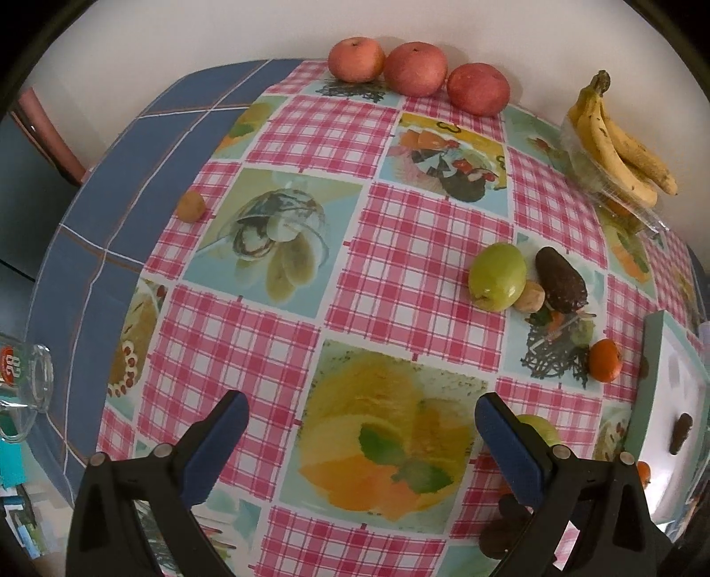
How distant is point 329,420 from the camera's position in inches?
6.31

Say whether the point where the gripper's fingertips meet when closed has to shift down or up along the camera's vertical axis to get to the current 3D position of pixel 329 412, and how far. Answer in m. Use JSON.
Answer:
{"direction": "down", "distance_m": 0.027}

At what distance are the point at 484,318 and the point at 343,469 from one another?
14.0cm

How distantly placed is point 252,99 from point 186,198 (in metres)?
0.189

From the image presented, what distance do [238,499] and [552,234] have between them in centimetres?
33.4

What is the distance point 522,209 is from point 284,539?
12.87 inches

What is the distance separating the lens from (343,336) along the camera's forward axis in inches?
6.87

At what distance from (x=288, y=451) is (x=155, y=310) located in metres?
0.150

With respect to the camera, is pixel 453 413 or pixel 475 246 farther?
pixel 475 246

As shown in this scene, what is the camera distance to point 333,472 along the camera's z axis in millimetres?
151

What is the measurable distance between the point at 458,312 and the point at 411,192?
10.4cm

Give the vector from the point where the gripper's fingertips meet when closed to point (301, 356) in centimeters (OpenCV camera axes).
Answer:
(-3.7, -0.7, 4.0)

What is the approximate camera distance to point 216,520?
13.3 centimetres

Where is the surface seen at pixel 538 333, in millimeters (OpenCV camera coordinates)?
(139, 17, 179)

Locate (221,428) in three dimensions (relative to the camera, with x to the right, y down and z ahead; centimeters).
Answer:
(-4.9, 4.1, 8.2)

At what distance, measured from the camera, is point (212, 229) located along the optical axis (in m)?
0.195

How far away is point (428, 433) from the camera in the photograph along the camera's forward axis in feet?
0.524

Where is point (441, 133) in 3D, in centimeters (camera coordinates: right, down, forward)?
(8.4, -18.3, 22.7)

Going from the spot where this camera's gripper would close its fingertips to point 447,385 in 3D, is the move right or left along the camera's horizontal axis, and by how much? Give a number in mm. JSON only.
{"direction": "right", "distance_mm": 58}

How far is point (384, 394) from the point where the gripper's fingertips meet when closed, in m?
0.042

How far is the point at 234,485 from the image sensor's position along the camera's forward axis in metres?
0.144

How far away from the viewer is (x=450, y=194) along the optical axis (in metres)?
0.204

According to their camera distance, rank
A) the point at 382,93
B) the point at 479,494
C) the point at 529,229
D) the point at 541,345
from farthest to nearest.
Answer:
1. the point at 382,93
2. the point at 529,229
3. the point at 541,345
4. the point at 479,494

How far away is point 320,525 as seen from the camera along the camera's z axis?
139 mm

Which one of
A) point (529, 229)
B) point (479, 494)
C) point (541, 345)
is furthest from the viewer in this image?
point (529, 229)

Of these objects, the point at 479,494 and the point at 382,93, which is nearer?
the point at 479,494

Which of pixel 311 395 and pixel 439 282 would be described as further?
pixel 439 282
